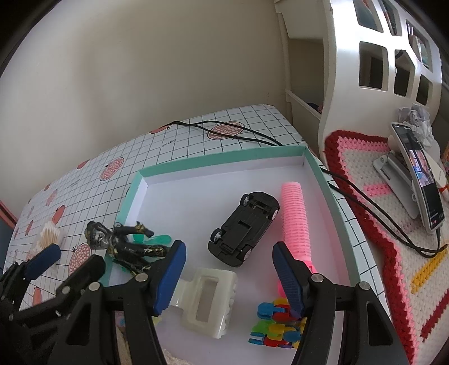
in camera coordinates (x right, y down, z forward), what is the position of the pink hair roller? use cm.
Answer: [5.5, 3.3, 12.6]
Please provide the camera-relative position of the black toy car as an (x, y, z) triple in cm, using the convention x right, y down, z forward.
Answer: [0.3, 3.5, 13.1]
